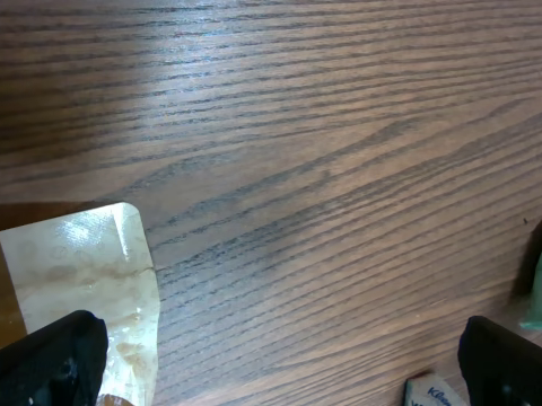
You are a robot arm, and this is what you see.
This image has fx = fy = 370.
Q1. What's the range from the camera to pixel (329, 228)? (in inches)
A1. roughly 7.0in

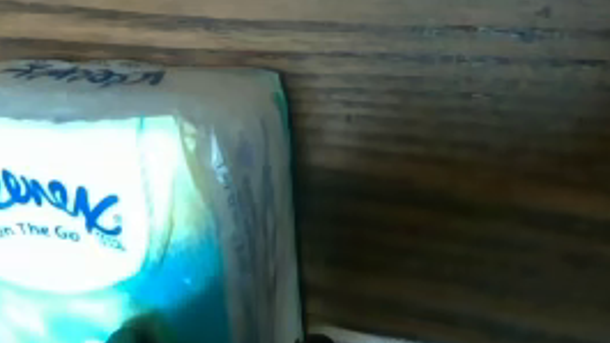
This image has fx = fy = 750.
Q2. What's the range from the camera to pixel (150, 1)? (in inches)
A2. roughly 3.9in

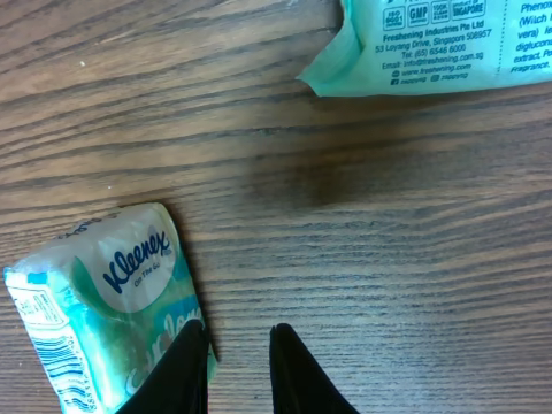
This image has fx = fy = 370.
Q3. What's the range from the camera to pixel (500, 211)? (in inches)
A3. roughly 4.7in

